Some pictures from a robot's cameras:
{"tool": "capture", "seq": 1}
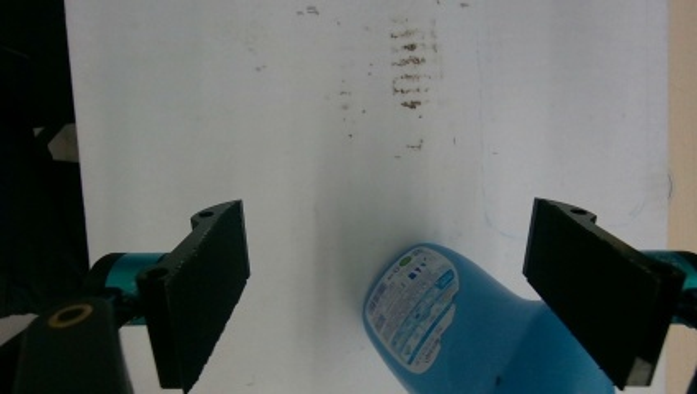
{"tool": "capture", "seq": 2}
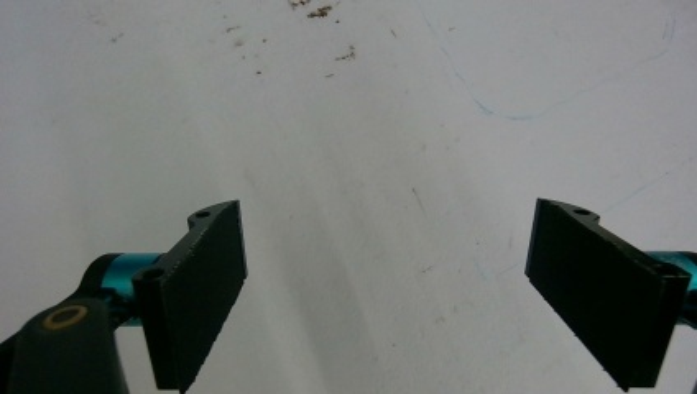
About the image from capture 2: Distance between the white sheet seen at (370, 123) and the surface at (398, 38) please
The vector from the white sheet seen at (370, 123) to the surface at (398, 38) has a length of 6.1 cm.
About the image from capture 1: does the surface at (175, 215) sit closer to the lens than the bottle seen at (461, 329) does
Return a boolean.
False
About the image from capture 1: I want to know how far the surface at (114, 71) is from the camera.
Looking through the camera, the surface at (114, 71) is about 23.8 cm away.
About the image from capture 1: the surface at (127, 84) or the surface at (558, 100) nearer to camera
Looking at the surface at (127, 84) and the surface at (558, 100), what sits nearer the lens is the surface at (127, 84).
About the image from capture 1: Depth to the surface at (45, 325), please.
The distance from the camera to the surface at (45, 325) comes out to 5.6 cm.
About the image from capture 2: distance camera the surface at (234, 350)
The depth at the surface at (234, 350) is 17.7 cm.
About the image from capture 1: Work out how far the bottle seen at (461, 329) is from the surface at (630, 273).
The vector from the bottle seen at (461, 329) to the surface at (630, 273) has a length of 12.6 cm.
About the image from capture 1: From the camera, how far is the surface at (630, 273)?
The distance between the lens and the surface at (630, 273) is 6.8 cm.
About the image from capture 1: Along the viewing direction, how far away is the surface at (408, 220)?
The distance from the camera to the surface at (408, 220) is 29.2 cm.
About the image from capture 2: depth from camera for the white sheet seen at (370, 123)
Relative to the camera, the white sheet seen at (370, 123) sits at a depth of 21.0 cm.
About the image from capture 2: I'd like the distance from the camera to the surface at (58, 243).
The picture puts the surface at (58, 243) at a depth of 17.7 cm.
